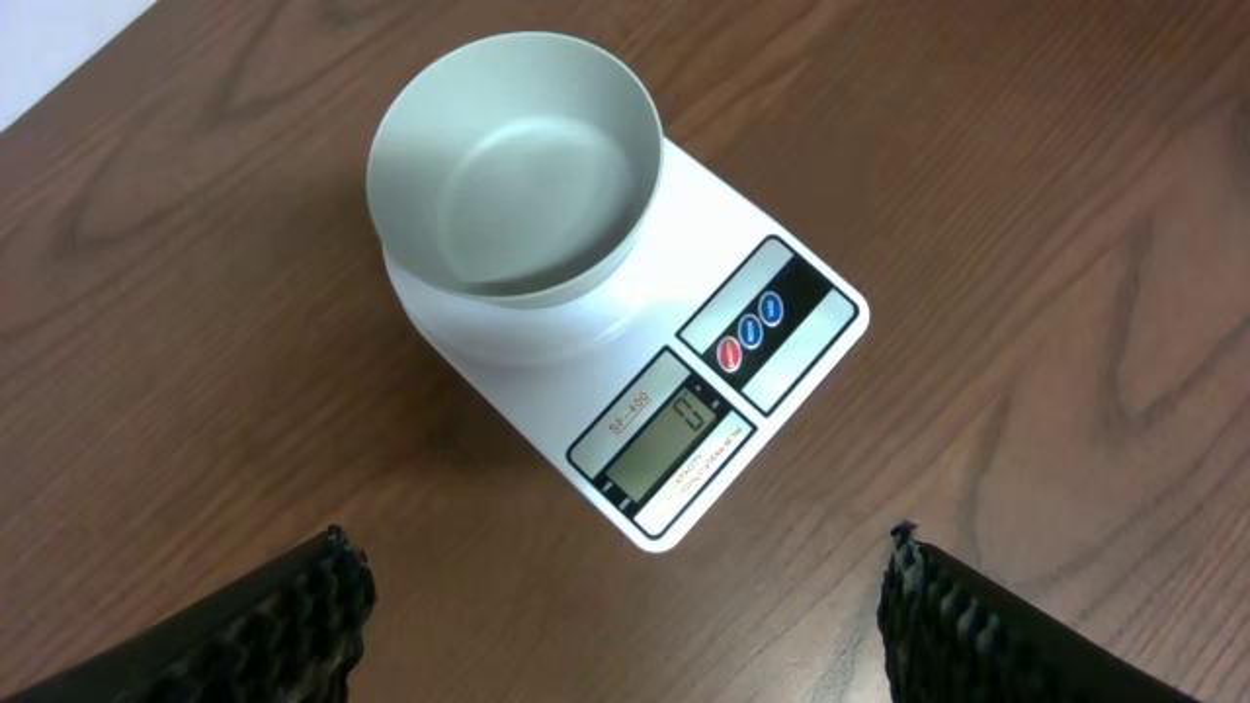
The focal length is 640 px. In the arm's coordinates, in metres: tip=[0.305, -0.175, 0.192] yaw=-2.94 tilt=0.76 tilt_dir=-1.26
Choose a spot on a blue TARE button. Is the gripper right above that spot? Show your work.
Blue TARE button: at (770, 301)
Where the gripper would land: (673, 556)
Error right in the image ≈ 0.045 m
Error up in the image ≈ 0.112 m
Image right, in the arm's axes = (cos(yaw), sin(yaw)) = (cos(-2.94), sin(-2.94)) = (-0.980, -0.200)
Image up, in the arm's axes = (-sin(yaw), cos(yaw)) = (0.200, -0.980)
Move = error right · image right + error up · image up = 0.045 · (-0.980, -0.200) + 0.112 · (0.200, -0.980) = (-0.022, -0.119) m
New position = tip + move = (0.305, -0.175) + (-0.022, -0.119) = (0.283, -0.294) m
Length of the move = √((-0.022)² + (-0.119)²) = 0.121 m
Lined up (within 0.02 m)? 0.121 ≥ 0.02, so no
